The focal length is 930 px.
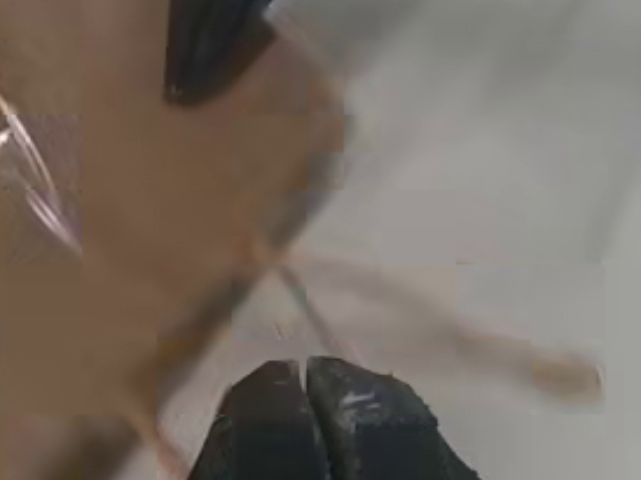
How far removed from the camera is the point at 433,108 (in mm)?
333

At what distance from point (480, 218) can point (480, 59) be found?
0.087 meters

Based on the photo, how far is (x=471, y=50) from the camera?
1.181ft

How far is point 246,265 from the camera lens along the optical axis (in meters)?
0.261

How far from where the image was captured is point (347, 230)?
0.934ft

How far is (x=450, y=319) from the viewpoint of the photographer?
0.869ft

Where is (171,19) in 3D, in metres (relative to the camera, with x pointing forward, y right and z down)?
(0.251, -0.040, -0.059)

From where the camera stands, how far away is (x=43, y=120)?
235mm

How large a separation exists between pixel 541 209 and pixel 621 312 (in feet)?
0.147

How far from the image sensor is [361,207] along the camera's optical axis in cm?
29.3

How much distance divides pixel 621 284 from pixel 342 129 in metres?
0.100

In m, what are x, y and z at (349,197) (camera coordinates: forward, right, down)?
(0.295, 0.009, -0.013)

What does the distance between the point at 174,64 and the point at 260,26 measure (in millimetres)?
35

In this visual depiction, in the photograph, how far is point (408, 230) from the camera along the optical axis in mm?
288

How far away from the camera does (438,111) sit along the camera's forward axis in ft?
1.090

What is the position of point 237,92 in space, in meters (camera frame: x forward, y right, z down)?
(0.273, -0.025, -0.043)
